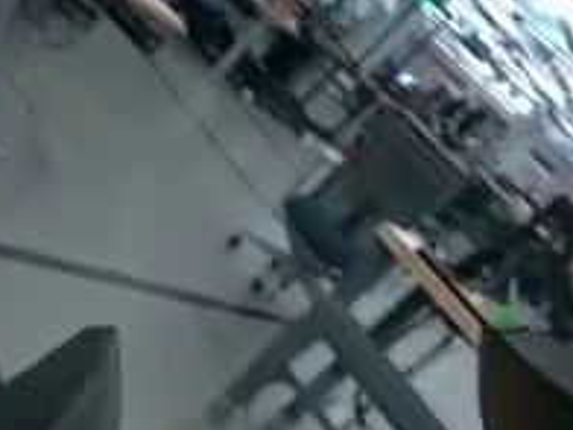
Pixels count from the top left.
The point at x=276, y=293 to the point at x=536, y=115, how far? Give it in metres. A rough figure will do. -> 1.5 m
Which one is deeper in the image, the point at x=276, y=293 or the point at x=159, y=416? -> the point at x=276, y=293
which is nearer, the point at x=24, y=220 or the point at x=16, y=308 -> the point at x=16, y=308
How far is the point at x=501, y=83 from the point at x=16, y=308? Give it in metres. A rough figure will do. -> 3.0 m
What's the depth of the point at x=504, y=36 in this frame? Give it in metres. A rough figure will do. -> 4.7 m
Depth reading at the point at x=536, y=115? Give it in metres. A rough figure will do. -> 4.6 m
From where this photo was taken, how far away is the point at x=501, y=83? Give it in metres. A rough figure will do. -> 4.7 m
